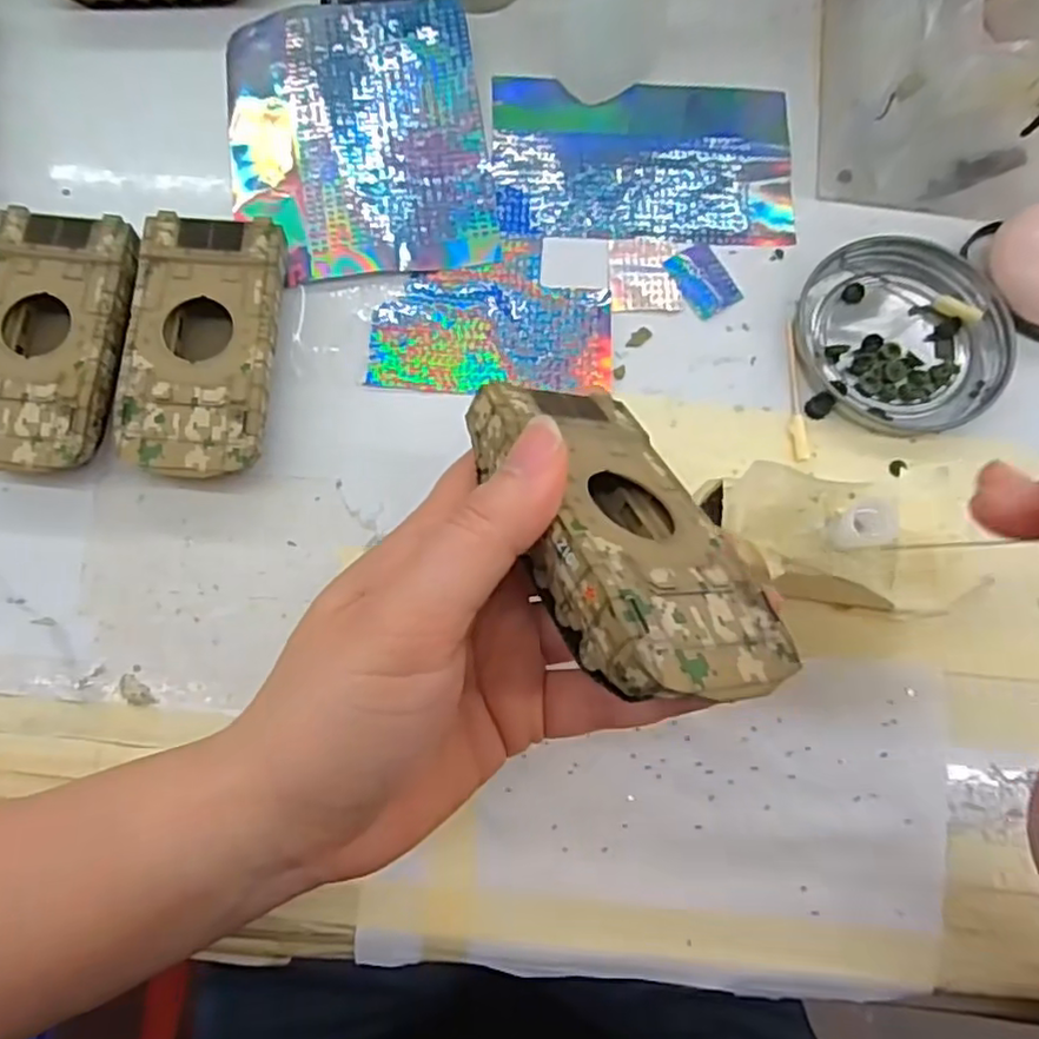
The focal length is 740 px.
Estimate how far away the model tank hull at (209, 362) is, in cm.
27.2
